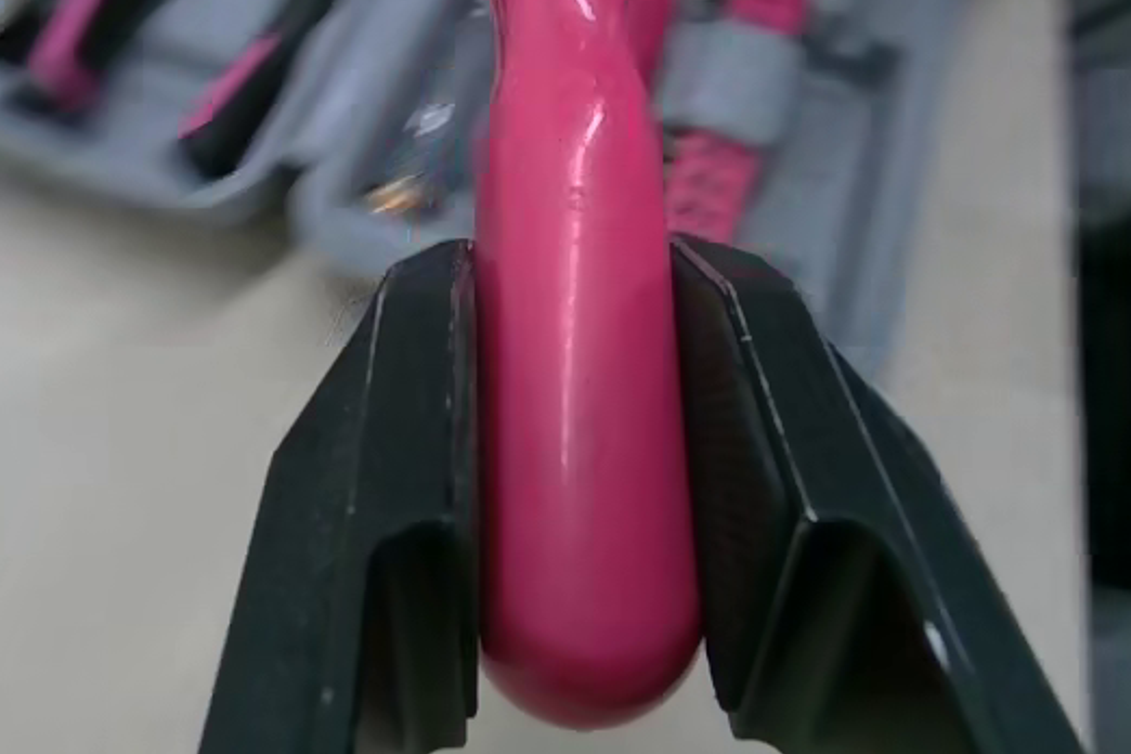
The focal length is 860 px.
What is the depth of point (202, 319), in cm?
18.1
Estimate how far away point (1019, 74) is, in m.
0.22
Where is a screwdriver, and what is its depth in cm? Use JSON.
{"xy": [590, 614], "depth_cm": 6.6}
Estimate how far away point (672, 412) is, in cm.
7.5
